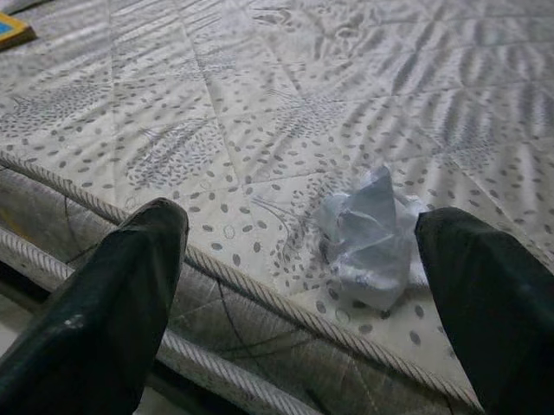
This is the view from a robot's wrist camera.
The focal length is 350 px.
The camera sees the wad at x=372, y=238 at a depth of 199 millimetres.
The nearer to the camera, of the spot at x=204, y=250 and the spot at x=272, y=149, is the spot at x=204, y=250.
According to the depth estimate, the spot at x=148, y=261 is 71 millimetres from the camera.
